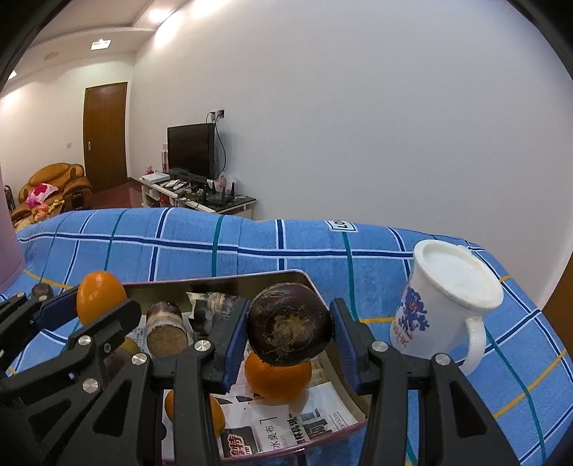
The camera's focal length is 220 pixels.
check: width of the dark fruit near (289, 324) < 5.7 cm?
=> yes
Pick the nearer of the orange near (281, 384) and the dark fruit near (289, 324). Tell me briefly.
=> Pretty sure it's the dark fruit.
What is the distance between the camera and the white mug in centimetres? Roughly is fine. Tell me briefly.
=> It's roughly 12 cm from the lens.
